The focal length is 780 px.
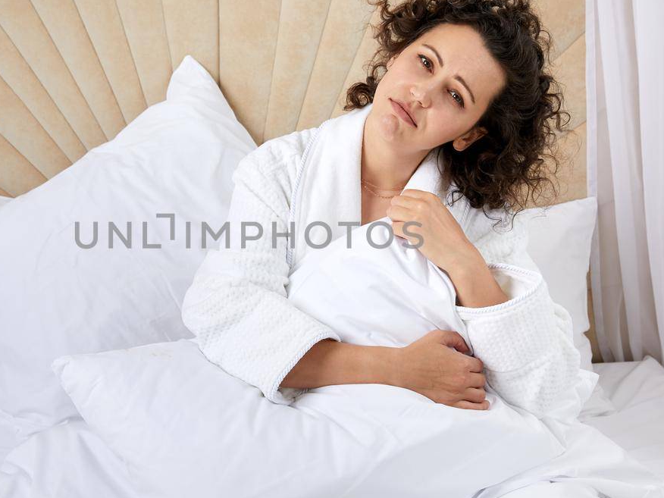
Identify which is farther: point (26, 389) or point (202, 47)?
point (202, 47)

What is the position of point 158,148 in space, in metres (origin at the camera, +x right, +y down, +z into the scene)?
(-0.34, -0.20, 1.51)

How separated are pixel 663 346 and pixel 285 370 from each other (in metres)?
0.84

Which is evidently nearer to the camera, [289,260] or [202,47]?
[289,260]

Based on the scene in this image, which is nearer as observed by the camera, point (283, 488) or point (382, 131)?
point (283, 488)

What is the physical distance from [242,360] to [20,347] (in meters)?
0.48

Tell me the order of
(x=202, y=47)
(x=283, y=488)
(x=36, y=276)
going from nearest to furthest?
(x=283, y=488) < (x=36, y=276) < (x=202, y=47)

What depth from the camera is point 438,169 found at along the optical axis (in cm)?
134

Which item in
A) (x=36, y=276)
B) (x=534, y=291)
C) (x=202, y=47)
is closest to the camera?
(x=534, y=291)

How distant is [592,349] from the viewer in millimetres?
1748

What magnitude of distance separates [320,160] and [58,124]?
2.25 feet

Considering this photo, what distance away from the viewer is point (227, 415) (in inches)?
39.0

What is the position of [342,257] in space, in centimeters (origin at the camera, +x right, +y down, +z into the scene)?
(1, 1, 117)

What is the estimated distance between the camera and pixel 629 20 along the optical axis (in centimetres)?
152

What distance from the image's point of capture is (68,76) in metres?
1.63

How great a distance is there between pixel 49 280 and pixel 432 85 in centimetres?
74

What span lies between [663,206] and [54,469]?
1130 millimetres

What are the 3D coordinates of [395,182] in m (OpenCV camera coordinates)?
(0.11, -0.12, 1.37)

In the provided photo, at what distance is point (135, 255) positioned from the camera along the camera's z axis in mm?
1417

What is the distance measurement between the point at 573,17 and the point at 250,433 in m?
1.07

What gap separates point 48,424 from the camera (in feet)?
4.26

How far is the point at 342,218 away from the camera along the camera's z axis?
1277 mm

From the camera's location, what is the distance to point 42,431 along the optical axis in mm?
1119
